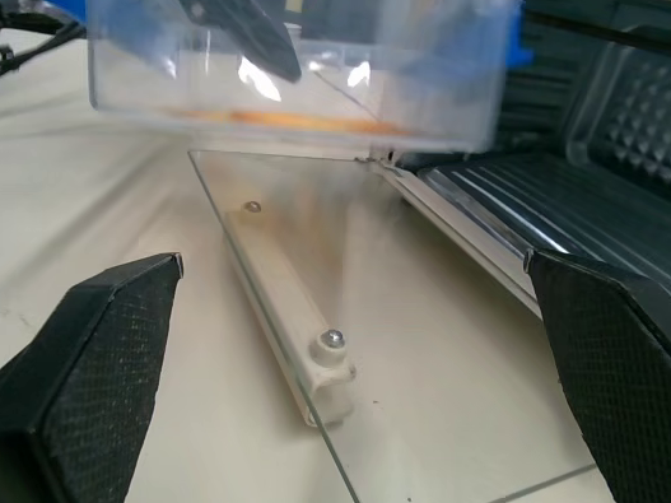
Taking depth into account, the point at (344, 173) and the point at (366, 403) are 23 centimetres apart.
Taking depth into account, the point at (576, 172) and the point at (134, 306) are 41 centimetres apart.
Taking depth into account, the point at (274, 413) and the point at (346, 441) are 3 centimetres apart.
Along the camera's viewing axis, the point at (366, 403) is 21 centimetres out.
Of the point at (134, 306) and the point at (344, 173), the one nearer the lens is the point at (134, 306).
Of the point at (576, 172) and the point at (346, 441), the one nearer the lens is the point at (346, 441).
